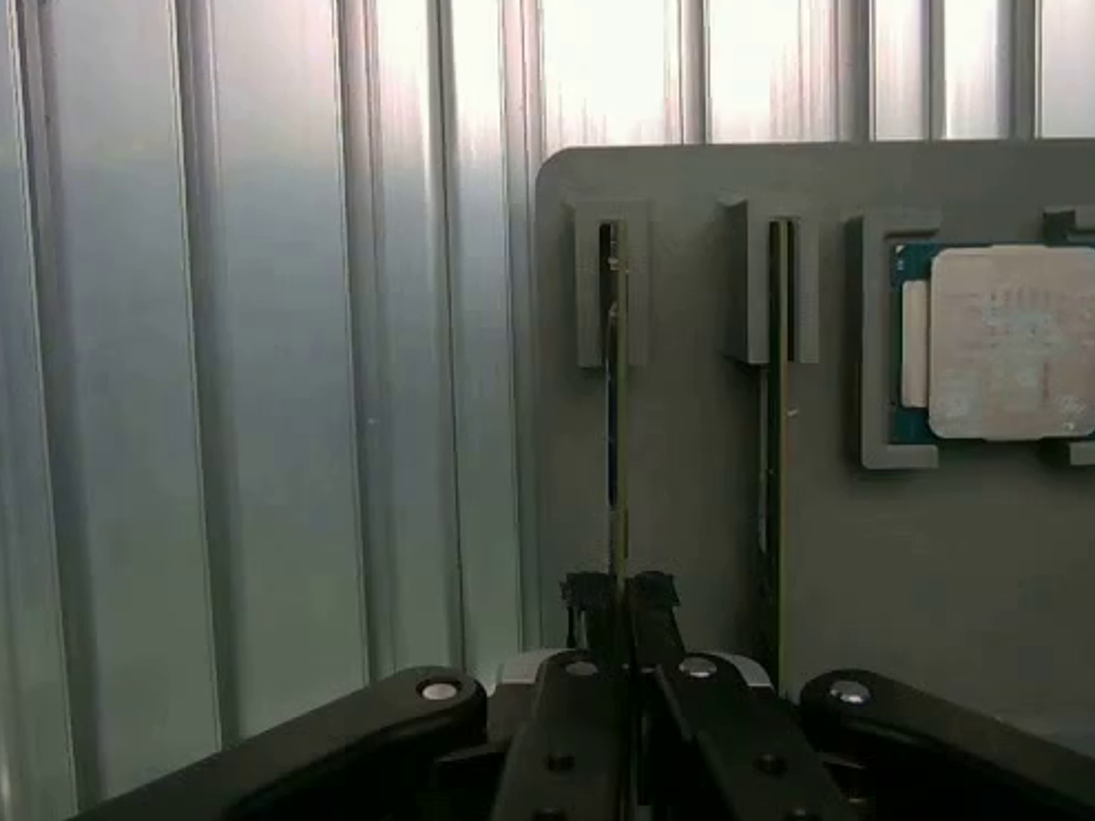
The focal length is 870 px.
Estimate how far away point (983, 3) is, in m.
0.208
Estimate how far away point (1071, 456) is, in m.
0.196
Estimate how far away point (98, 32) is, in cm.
21.2
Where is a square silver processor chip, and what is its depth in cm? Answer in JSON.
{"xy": [1016, 317], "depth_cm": 19.2}
